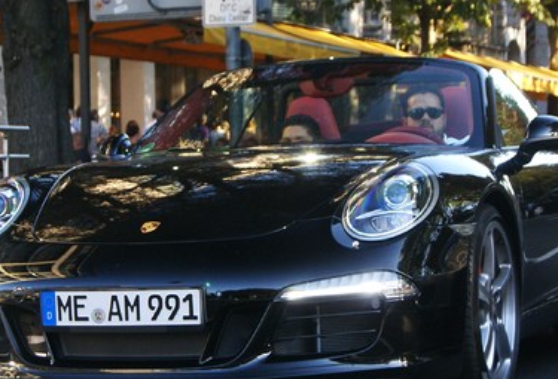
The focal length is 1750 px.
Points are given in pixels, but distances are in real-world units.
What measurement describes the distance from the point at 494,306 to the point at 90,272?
152 centimetres

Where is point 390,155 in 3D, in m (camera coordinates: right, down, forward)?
(0.39, -0.12, 6.07)

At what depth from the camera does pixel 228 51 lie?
1584 cm

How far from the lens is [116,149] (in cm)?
698

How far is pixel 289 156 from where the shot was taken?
621 cm

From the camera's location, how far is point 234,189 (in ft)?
19.0

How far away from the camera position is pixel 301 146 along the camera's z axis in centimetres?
651

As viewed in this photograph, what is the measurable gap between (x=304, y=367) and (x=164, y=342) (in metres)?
0.44

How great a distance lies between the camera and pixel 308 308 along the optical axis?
5312mm

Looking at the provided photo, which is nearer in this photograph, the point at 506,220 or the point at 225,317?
the point at 225,317

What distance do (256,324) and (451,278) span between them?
2.27 feet

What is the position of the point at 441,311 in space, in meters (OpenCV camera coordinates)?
(0.51, 0.39, 5.54)

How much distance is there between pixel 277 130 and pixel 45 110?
327 inches

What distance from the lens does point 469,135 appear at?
6588mm

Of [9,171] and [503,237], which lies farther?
[9,171]

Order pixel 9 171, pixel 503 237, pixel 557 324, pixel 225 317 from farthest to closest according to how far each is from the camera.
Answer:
pixel 9 171 → pixel 557 324 → pixel 503 237 → pixel 225 317

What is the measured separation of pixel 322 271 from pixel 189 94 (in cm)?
210

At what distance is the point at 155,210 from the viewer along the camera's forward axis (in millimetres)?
5708

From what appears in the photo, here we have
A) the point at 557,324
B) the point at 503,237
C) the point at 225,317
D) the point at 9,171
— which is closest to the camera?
the point at 225,317

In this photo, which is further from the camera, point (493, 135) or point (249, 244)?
point (493, 135)

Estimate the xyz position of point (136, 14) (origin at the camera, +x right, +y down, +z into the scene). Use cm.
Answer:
(-130, -160, 1593)

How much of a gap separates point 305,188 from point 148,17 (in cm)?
1045

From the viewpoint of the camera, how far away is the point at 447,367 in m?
5.58
